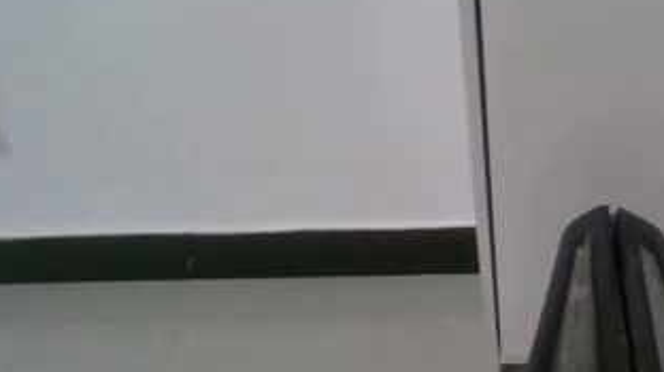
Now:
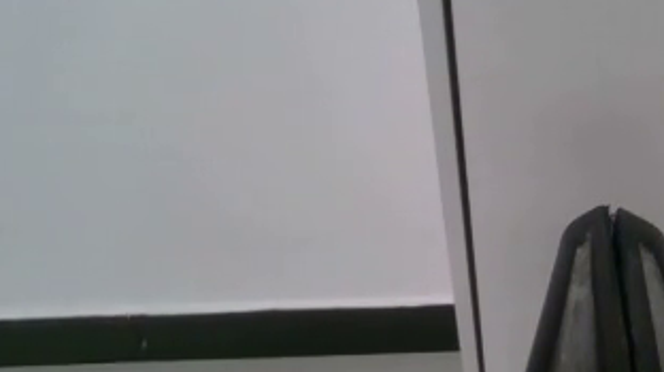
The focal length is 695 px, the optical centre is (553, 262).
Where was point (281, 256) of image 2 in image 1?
[319, 179]
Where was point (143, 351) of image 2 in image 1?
[193, 269]
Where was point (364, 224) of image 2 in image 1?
[393, 150]
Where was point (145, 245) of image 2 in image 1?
[202, 168]
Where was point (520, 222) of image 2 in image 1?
[536, 85]
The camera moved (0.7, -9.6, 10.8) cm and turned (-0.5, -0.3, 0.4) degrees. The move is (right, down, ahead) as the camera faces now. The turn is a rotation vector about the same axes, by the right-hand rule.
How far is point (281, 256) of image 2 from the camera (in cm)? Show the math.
Same point in image 1: (319, 179)
Lens distortion: small
Without the rotation = (319, 179) rotated by (0.5, 0.3, -0.4) degrees = (322, 175)
Parallax in y = 175 - 256 = -81 px
Pixels from centre = 175 - 262 = -87 px
Depth = (focal length * move down - pixels from centre * move ahead) / parallax = (695 * (-9.6) - (-87) * 10.8) / (-81) = (-6672 - (-939.6)) / (-81) = -5732.4 / (-81) = 70.8 cm
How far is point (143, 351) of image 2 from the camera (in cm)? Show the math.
Same point in image 1: (193, 269)
Lens distortion: small
Without the rotation = (193, 269) rotated by (0.5, 0.3, -0.4) degrees = (198, 265)
Parallax in y = 265 - 351 = -86 px
Pixels from centre = 265 - 262 = 3 px
Depth = (focal length * move down - pixels from centre * move ahead) / parallax = (695 * (-9.6) - 3 * 10.8) / (-86) = (-6672 - 32.4) / (-86) = -6704.4 / (-86) = 78.0 cm
